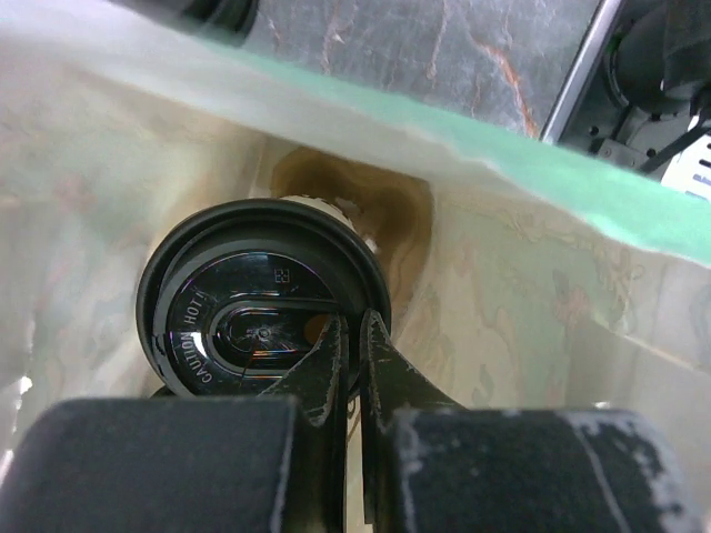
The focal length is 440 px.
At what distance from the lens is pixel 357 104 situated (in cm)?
29.7

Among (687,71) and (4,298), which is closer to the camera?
(687,71)

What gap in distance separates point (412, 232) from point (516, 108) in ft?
0.355

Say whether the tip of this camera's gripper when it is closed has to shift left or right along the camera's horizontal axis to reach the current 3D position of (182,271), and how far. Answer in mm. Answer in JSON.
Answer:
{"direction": "left", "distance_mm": 54}

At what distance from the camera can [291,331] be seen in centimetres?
14.6

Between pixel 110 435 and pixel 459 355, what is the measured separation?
30.2 centimetres

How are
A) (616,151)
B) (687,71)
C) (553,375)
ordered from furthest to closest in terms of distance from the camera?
(553,375)
(616,151)
(687,71)

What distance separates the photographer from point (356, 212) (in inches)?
12.20

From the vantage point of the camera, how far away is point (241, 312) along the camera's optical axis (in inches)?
5.59

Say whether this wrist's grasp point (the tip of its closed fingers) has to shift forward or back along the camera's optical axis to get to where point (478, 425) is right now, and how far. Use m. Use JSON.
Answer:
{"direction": "back", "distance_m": 0.117}

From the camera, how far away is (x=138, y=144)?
31.2 cm

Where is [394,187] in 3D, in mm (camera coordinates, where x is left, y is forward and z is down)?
(-23, 305, -57)

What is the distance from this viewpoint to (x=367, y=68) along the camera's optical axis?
293 millimetres

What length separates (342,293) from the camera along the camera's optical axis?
14.1 cm

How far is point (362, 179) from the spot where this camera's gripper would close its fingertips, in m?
0.176

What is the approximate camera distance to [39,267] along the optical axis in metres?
0.334

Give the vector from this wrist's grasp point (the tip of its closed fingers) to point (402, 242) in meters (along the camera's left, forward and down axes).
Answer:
(-0.031, 0.162, -0.037)

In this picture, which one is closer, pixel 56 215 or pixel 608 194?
pixel 608 194

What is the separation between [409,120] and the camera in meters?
0.296

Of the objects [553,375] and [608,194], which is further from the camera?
[553,375]

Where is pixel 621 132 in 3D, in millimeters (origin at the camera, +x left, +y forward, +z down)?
(-171, 283, -89)

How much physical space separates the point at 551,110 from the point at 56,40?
34.6 centimetres

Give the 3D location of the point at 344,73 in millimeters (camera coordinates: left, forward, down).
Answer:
(11, 294, -132)

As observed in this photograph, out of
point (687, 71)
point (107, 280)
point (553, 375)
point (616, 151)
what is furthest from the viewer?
point (107, 280)

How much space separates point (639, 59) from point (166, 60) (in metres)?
0.299

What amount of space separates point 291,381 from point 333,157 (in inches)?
9.33

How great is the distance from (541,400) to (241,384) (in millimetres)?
247
